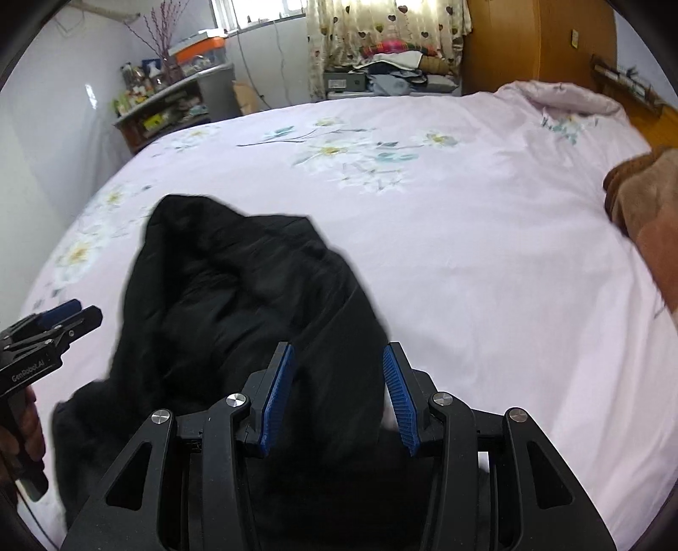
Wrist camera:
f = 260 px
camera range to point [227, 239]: 25.2 centimetres
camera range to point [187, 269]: 23.6 centimetres
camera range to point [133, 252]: 33.6 centimetres
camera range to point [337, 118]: 55.4 centimetres
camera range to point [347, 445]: 12.9 centimetres
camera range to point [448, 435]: 5.9 centimetres
